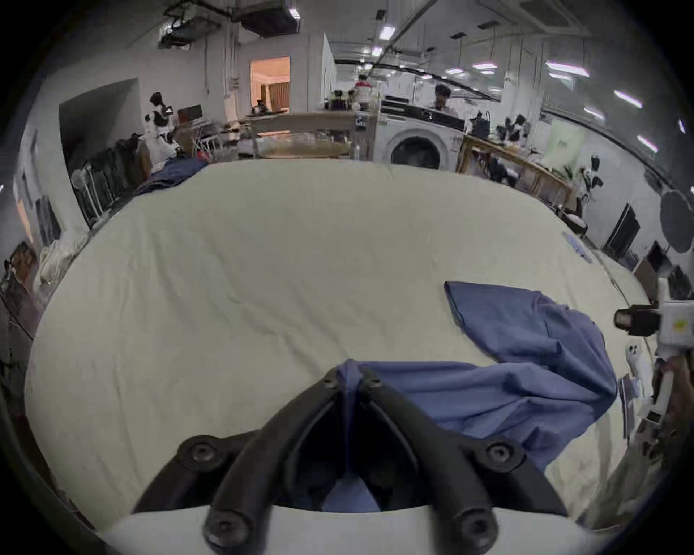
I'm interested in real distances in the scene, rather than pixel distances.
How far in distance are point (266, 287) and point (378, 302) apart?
0.491ft

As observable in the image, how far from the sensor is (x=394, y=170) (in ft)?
2.222

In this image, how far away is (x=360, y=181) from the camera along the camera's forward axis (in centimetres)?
55.0

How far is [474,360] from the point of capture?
0.209 meters

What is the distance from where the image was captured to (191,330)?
0.202 m

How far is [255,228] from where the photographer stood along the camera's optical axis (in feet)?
1.149

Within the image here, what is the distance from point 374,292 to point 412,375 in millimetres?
132

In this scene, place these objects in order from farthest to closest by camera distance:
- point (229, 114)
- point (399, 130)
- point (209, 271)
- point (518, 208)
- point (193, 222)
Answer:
point (229, 114) → point (399, 130) → point (518, 208) → point (193, 222) → point (209, 271)

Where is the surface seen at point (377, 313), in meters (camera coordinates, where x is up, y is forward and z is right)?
(-0.044, 0.250, 0.038)

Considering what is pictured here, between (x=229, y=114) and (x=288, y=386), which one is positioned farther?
(x=229, y=114)

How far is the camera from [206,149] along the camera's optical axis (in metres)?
2.856

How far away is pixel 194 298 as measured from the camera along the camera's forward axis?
0.765 feet

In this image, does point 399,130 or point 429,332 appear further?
point 399,130

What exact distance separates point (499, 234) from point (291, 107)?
20.618ft

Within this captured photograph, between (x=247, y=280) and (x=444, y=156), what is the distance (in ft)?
4.801

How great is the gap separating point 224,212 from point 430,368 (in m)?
0.467

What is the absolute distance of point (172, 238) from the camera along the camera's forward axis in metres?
0.314

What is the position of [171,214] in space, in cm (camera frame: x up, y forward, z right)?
(16.0, 37.8, -44.0)

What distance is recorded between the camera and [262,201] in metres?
0.426

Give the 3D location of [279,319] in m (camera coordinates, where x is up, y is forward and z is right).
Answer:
(-0.049, 0.231, -0.080)

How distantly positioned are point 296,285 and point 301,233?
0.119 metres

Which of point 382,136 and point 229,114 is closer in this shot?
point 382,136

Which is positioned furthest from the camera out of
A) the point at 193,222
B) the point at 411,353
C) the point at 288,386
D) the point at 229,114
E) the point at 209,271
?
the point at 229,114
